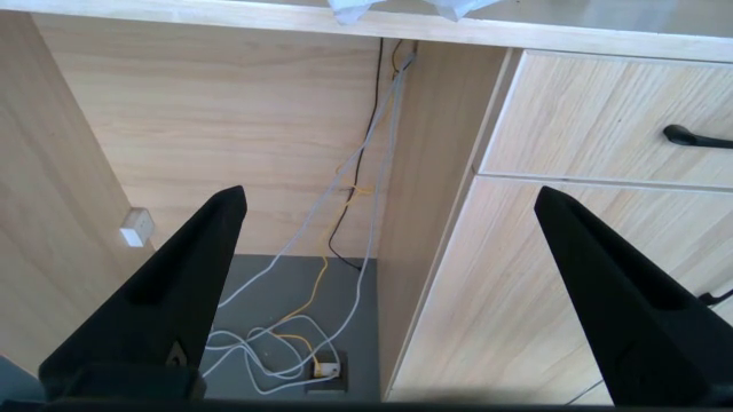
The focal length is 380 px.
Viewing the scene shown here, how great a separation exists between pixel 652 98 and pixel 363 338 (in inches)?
37.61

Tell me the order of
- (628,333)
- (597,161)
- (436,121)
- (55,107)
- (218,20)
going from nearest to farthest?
1. (628,333)
2. (218,20)
3. (597,161)
4. (436,121)
5. (55,107)

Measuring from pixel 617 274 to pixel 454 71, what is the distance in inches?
16.79

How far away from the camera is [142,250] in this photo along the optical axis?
3.806 ft

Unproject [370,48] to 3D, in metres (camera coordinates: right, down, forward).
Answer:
(-0.002, -0.354, 0.782)

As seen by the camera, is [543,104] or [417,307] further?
[417,307]

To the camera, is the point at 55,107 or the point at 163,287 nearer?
the point at 163,287

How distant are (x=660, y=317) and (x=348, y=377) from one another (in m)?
1.075

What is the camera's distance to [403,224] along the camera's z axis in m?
0.780

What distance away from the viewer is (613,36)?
0.286 m

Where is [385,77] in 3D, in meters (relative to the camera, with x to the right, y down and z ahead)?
(0.030, -0.309, 0.820)

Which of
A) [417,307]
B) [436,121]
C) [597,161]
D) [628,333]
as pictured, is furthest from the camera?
[417,307]

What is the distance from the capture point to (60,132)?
820 mm

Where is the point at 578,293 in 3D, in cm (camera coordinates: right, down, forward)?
(5.7, 2.0, 10.6)

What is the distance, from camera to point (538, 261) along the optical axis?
503 millimetres

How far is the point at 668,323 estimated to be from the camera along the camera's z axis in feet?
0.254

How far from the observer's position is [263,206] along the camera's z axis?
44.13 inches

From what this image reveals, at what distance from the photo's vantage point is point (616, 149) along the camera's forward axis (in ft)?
1.205

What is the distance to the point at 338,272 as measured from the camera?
1242mm

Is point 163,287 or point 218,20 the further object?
point 218,20

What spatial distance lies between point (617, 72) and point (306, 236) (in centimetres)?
100.9

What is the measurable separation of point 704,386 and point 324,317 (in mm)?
1136

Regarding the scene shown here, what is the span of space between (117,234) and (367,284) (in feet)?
2.368
